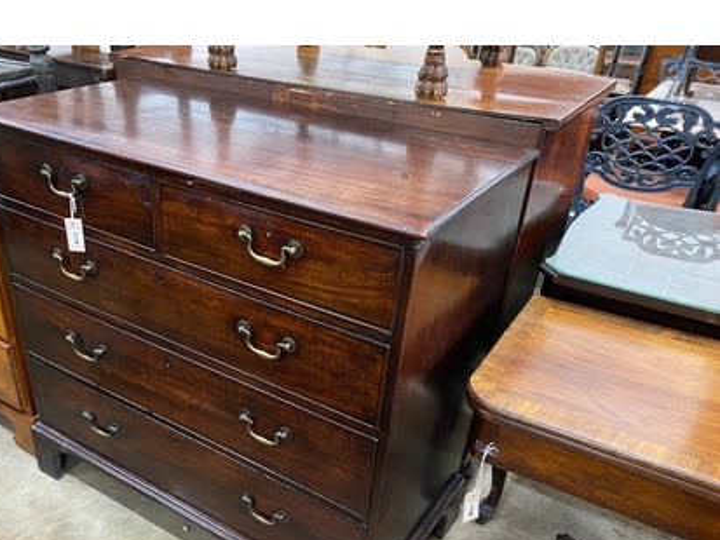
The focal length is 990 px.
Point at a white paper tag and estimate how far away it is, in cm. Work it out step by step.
Location: (478, 486)
Edge pixels: (466, 519), (490, 443)
Size in pixels = √((490 - 466)² + (519 - 443)²) = 80 px
True size ≈ 15.0 cm
Distance from the camera = focal length × true size / size in pixels = 990 × 15.0 / 80 = 185.6 cm
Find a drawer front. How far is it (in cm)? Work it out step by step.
Location: (206, 317)
Edge pixels: (4, 234), (380, 391)
Size in pixels = √((380 - 4)² + (391 - 234)²) = 407 px
True size ≈ 77.5 cm
Distance from the camera = focal length × true size / size in pixels = 990 × 77.5 / 407 = 188.5 cm
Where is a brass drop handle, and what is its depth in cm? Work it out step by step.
Location: (271, 262)
Edge pixels: (236, 234), (298, 258)
Size in pixels = √((298 - 236)² + (258 - 234)²) = 66 px
True size ≈ 11.4 cm
Distance from the camera = focal length × true size / size in pixels = 990 × 11.4 / 66 = 171.0 cm
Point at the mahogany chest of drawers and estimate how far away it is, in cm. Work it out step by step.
Location: (258, 316)
Edge pixels: (13, 101), (452, 493)
Size in pixels = √((452 - 13)² + (493 - 101)²) = 589 px
True size ≈ 113.3 cm
Distance from the camera = focal length × true size / size in pixels = 990 × 113.3 / 589 = 190.4 cm
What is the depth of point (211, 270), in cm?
182.5
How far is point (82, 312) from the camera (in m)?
2.148
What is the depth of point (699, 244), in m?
1.990
